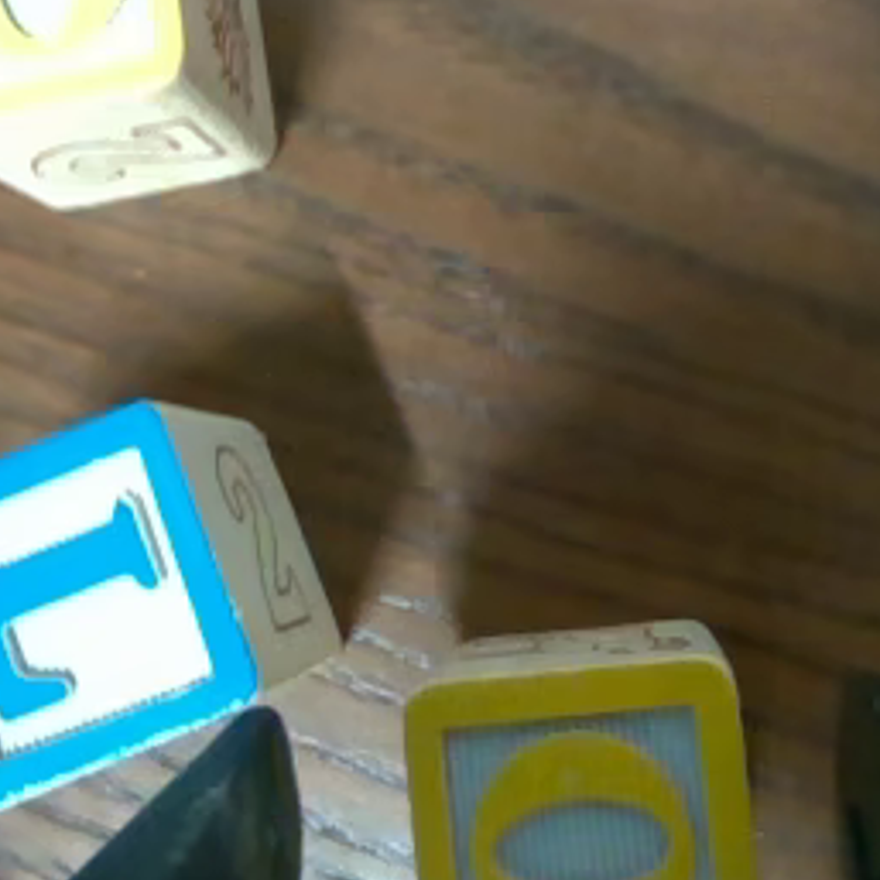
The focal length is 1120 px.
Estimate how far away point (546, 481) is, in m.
0.130
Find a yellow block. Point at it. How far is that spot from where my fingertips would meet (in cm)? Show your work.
Where the fingertips would meet: at (530, 793), depth ≈ 9.5 cm
Yellow block: at (570, 727), depth ≈ 9.6 cm
Forward = object depth - fingertip depth = 9.6 - 9.5 = 0.1 cm
Right of the fingertips ≈ 0.3 cm
Down from the fingertips ≈ -0.5 cm
Distance = √(forward² + right² + down²) = √(0.1² + 0.3² + (-0.5)²) = 0.6 cm
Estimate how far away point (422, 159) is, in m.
0.135
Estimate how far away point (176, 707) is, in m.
0.100
